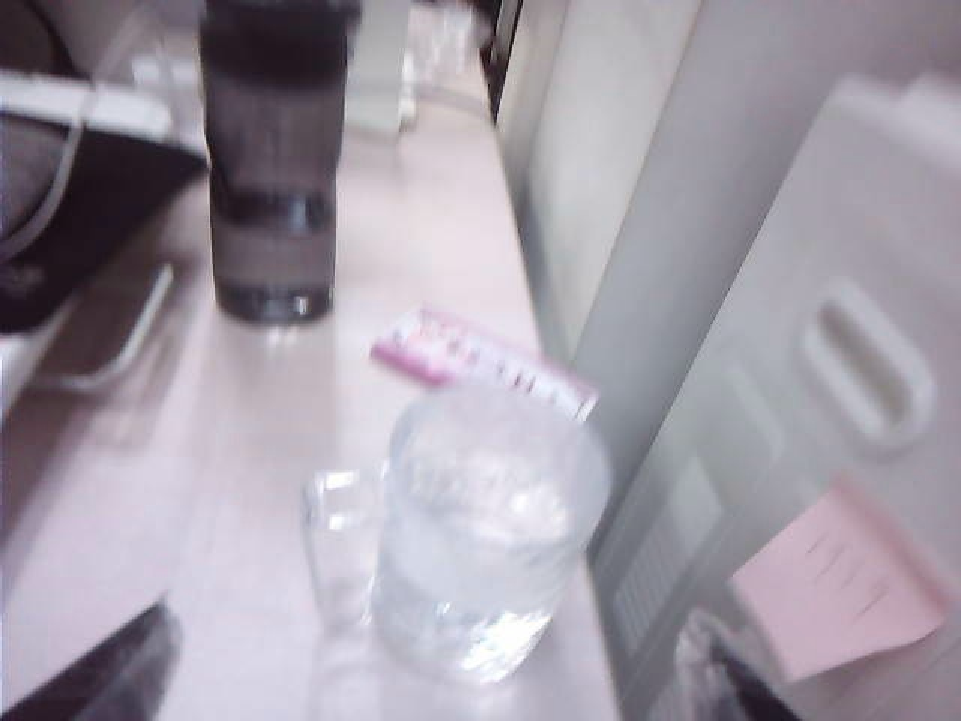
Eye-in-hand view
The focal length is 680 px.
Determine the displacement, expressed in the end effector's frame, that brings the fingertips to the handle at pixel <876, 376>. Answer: right: 17.0 cm; down: 6.7 cm; forward: 18.9 cm
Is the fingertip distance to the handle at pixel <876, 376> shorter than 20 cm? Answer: no
